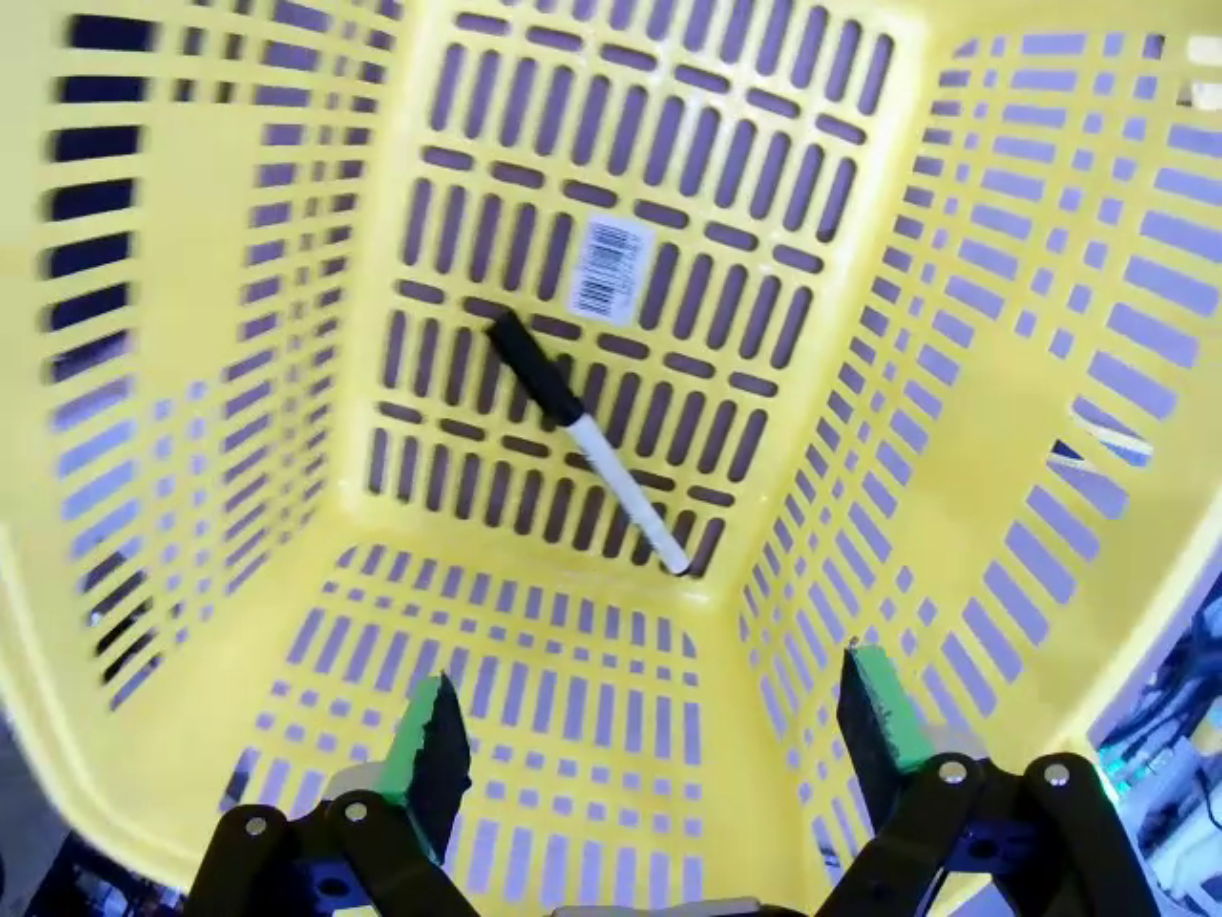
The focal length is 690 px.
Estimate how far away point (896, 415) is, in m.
0.214
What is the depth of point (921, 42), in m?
0.209
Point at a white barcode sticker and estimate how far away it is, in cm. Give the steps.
Position in the image: (611, 266)
Endpoints: (597, 320), (624, 221)
Apparent span = √((624 - 597)² + (320 - 221)²) = 103 px
Actual span ≈ 4.0 cm
Distance from the camera = focal length · actual span / apparent span = 690 · 4.0 / 103 = 26.8 cm
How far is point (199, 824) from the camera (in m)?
0.170
